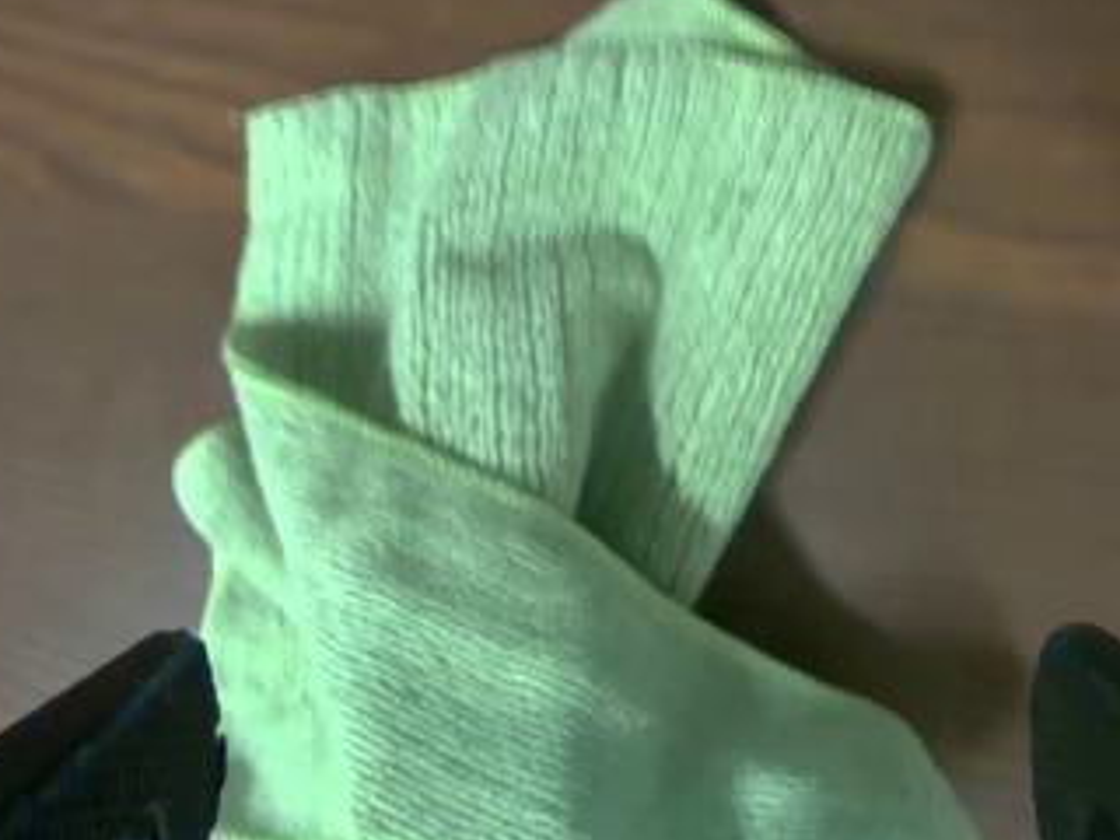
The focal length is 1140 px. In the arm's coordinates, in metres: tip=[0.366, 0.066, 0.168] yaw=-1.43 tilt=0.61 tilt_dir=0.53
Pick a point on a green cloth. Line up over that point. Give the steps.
Green cloth: pixel (568, 229)
Spot straight below the gripper: (806, 544)
Offset right in the picture ≈ -0.052 m
Offset up in the picture ≈ 0.073 m
Picture right, in the arm's axes = (cos(yaw), sin(yaw)) = (cos(-1.43), sin(-1.43)) = (0.140, -0.990)
Picture up, in the arm's axes = (-sin(yaw), cos(yaw)) = (0.990, 0.140)
Move = offset right × picture right + offset up × picture up = -0.052 × (0.140, -0.990) + 0.073 × (0.990, 0.140) = (0.065, 0.062) m
Target = tip + move = (0.366, 0.066) + (0.065, 0.062) = (0.431, 0.128) m
Distance to move = √(0.065² + 0.062²) = 0.090 m
Lined up already (within 0.02 m)? 0.090 ≥ 0.02, so no
